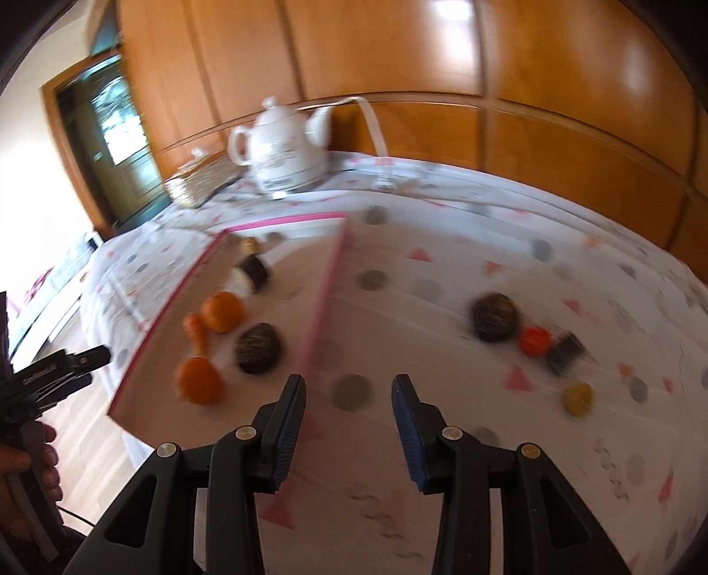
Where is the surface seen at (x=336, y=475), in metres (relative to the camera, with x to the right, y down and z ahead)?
(-0.008, 0.109, 0.155)

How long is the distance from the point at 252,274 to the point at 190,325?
84 millimetres

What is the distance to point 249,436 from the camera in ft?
0.238

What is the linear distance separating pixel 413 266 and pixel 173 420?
0.282 meters

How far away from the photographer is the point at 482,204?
0.303 m

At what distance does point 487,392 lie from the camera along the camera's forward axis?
0.588ft

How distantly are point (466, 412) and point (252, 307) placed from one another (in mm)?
223

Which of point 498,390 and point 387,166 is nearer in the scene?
point 498,390

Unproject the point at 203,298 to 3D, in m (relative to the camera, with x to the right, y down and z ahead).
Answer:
(-0.175, -0.012, 0.297)

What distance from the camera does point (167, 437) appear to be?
18.0cm

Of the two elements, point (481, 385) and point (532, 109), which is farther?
point (532, 109)

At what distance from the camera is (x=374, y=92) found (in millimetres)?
378

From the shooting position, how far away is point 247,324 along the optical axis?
25.5 centimetres

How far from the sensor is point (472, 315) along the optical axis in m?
0.214

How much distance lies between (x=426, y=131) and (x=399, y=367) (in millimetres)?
411

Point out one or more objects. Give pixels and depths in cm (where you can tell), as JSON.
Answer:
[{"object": "small red fruit", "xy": [536, 341], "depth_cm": 18.1}, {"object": "dark block", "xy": [565, 353], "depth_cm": 16.1}, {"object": "small yellow fruit", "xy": [578, 398]}, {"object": "tablecloth", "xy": [443, 283], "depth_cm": 26.0}, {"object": "dark round fruit", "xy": [494, 318], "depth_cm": 19.9}, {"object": "pink tray", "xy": [325, 283], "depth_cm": 23.5}]

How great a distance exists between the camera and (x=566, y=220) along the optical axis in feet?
0.937
